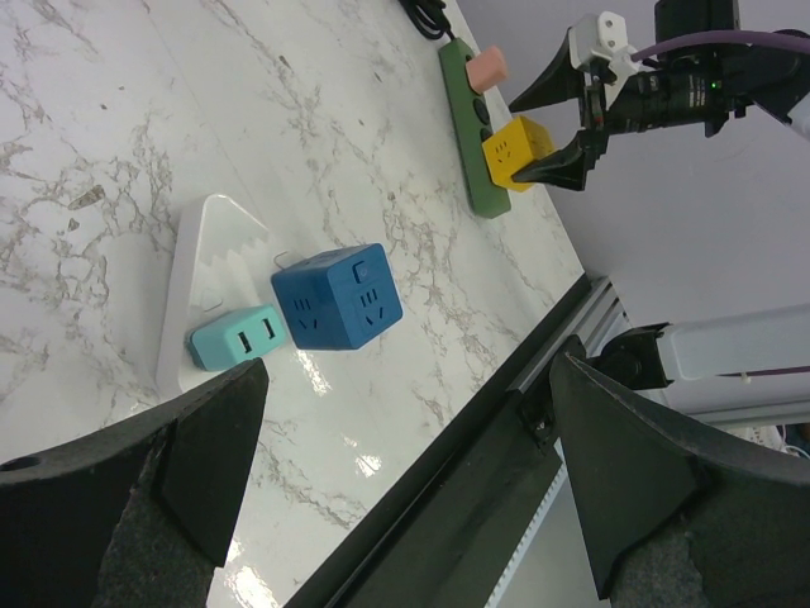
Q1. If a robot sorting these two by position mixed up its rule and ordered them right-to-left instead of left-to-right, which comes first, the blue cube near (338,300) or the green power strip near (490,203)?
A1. The green power strip.

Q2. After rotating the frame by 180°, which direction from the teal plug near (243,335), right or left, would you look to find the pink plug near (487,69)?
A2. Left.

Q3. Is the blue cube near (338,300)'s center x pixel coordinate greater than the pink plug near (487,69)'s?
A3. No.

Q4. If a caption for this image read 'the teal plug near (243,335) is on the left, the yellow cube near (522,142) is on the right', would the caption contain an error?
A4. No.

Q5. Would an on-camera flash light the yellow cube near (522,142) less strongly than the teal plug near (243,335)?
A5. Yes.

